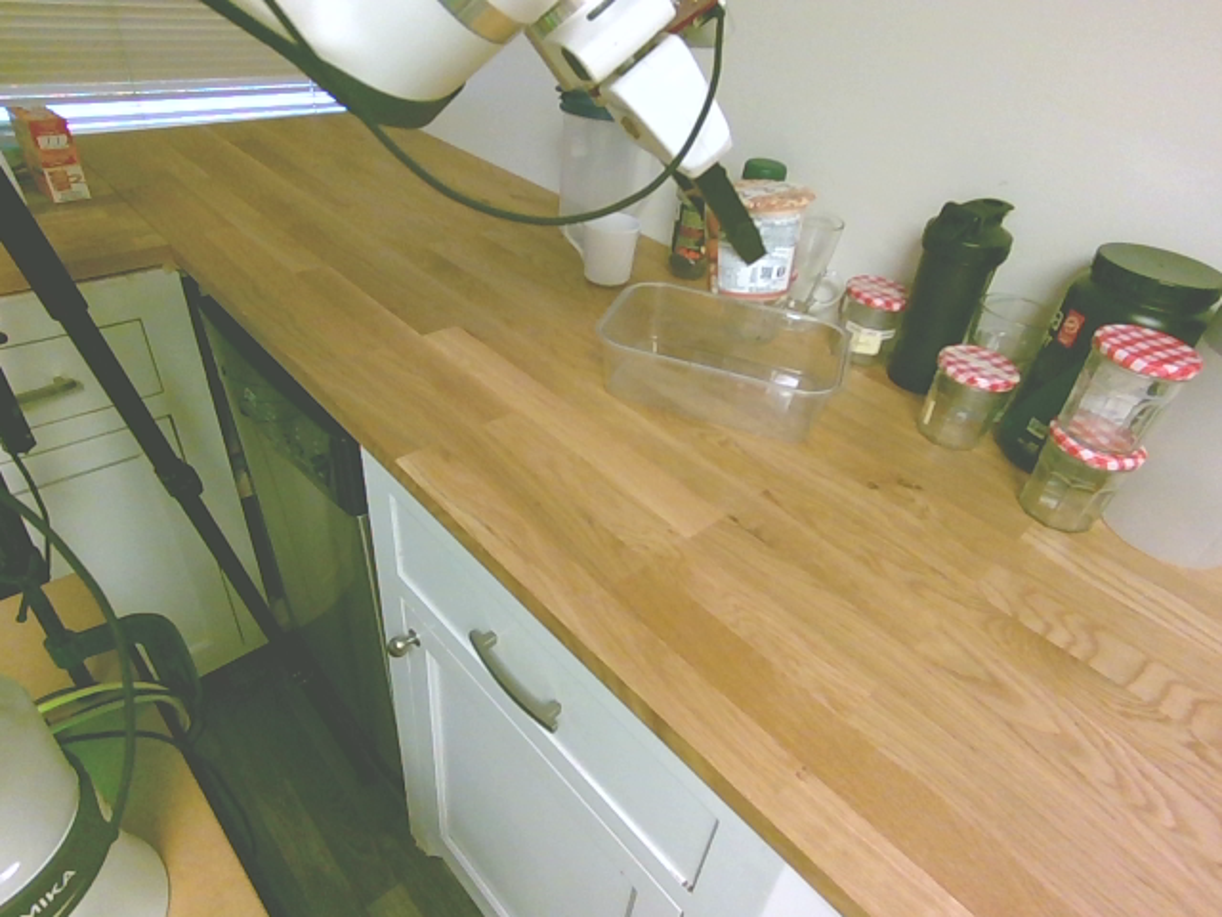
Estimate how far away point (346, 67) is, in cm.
41.4
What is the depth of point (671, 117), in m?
0.447
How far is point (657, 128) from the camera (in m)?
0.449
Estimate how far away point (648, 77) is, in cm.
44.0
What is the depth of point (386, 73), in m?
0.418
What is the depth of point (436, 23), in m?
0.395
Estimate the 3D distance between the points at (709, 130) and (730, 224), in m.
0.098
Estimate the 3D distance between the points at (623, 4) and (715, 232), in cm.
20.8
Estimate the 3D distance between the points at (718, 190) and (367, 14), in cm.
24.5
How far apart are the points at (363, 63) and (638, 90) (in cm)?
15.5
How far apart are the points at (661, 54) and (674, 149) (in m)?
0.052
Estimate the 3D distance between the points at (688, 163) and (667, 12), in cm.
8.2
